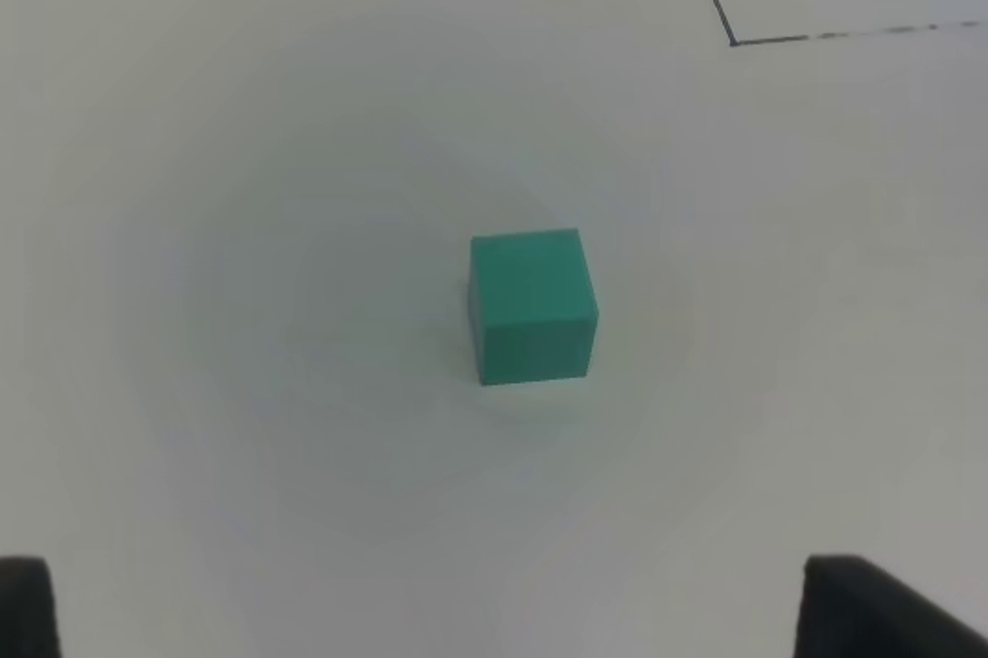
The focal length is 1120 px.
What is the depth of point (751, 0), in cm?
54.7
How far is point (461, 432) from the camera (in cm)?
41.3
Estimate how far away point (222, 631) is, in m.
0.37
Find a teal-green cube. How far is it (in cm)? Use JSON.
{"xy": [531, 305], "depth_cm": 39.4}
